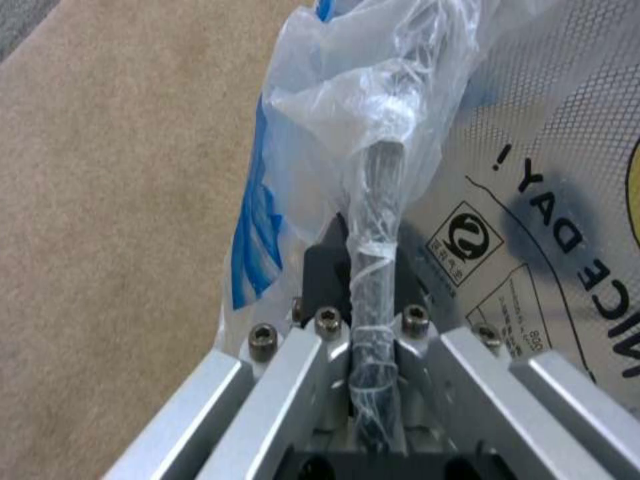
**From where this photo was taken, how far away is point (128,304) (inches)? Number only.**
14.7

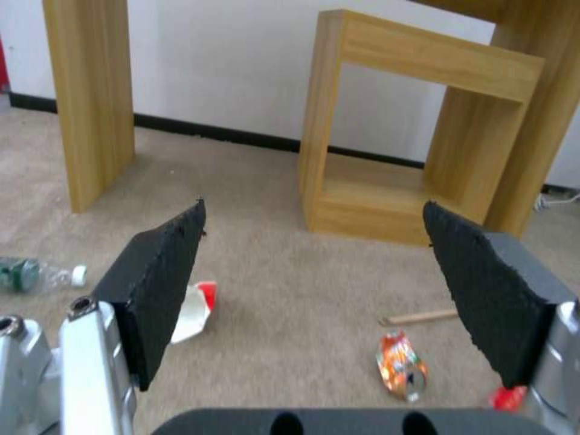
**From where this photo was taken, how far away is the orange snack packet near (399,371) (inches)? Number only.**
20.9

